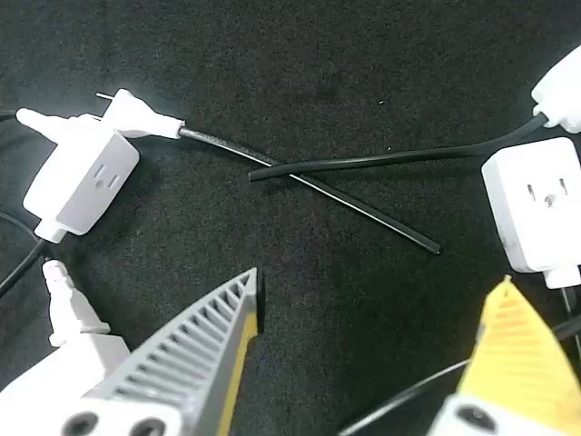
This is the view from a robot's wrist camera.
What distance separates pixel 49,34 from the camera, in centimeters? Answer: ~25 cm
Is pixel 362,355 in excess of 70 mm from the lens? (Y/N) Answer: Y
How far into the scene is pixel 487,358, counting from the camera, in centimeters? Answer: ~9 cm
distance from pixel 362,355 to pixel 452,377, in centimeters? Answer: ~4 cm
